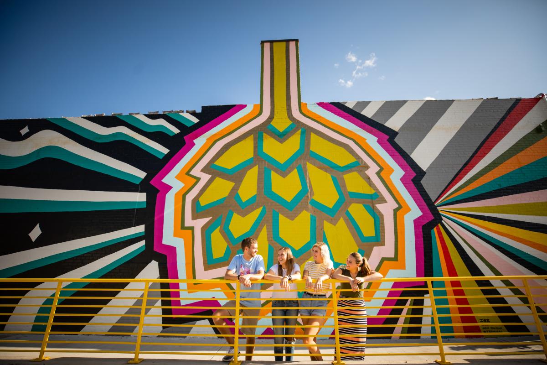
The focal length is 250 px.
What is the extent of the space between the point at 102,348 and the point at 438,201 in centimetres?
764

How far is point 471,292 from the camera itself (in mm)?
5285

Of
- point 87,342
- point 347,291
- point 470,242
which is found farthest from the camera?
point 470,242

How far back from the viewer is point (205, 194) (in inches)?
238

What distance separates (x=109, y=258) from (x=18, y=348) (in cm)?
195

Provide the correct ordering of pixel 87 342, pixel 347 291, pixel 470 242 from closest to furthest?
pixel 347 291 < pixel 87 342 < pixel 470 242

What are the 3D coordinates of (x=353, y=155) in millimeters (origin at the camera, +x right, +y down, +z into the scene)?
(1982, -676, 6172)

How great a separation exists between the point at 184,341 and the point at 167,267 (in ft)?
5.05

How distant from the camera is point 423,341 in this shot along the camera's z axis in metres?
4.93

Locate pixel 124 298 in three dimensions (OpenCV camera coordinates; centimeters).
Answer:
(-329, 254, 545)

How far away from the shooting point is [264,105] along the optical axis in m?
6.50

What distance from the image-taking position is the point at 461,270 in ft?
17.9

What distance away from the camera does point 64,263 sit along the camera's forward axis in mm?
5785

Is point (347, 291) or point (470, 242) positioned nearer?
point (347, 291)

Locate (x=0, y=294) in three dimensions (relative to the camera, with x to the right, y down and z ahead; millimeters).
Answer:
(-6291, 2587, 5703)

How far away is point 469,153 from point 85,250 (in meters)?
9.54

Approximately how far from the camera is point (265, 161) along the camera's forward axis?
6188mm

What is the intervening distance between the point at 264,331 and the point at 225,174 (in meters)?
3.62

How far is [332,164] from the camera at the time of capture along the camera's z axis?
20.1ft

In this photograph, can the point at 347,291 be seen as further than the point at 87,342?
No

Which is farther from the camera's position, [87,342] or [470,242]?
[470,242]

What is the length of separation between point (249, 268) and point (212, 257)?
7.20 ft

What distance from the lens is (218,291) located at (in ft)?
17.2
